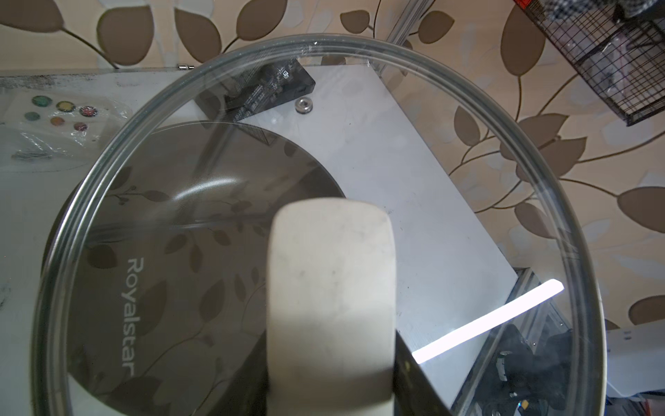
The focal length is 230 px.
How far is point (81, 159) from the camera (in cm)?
29.6
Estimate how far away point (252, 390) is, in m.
0.071
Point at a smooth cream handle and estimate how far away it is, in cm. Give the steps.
Pixel: (330, 288)
Endpoints: (266, 306), (396, 306)
Size in the image = 396 - 266 = 130 px
Real size ~ 4.0 cm
Depth = focal length * real size / size in the image = 230 * 4.0 / 130 = 7.1 cm
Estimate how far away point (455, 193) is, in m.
0.639
